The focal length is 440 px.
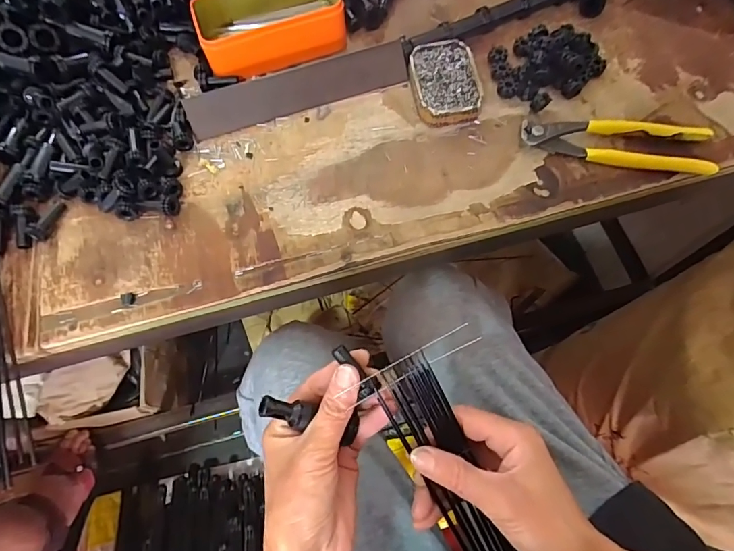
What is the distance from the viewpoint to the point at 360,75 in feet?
1.425

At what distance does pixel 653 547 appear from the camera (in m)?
0.386

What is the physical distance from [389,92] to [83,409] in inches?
31.39

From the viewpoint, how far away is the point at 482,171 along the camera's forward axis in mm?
401

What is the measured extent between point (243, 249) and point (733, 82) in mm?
485

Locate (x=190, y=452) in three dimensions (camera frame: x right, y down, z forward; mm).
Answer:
(-393, 395, 974)

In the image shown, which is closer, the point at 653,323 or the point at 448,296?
the point at 448,296

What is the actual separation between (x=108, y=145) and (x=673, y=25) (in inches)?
22.19

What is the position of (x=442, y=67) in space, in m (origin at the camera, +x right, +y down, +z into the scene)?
(0.074, -0.204, 0.429)

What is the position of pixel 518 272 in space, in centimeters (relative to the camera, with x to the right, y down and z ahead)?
(36.8, -0.7, 106.3)

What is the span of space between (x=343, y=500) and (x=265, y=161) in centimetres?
29.8

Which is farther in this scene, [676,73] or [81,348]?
[676,73]

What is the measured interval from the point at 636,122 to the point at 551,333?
888 mm

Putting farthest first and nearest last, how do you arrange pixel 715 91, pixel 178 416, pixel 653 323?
1. pixel 178 416
2. pixel 653 323
3. pixel 715 91

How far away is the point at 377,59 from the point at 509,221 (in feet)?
0.685

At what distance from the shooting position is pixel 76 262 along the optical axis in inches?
15.00

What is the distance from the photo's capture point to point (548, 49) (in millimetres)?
410

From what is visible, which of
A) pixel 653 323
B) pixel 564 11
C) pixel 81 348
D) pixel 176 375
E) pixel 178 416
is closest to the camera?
pixel 81 348

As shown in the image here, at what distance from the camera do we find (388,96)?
43.6 cm

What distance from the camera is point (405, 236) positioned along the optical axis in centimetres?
38.0

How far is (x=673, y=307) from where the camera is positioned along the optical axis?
59.0 centimetres

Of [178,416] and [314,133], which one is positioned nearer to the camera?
[314,133]

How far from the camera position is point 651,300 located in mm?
654
